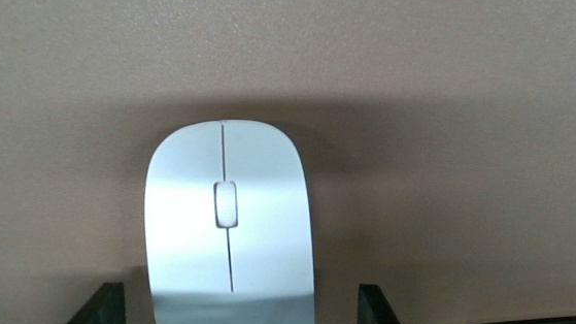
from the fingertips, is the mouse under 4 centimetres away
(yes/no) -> Yes
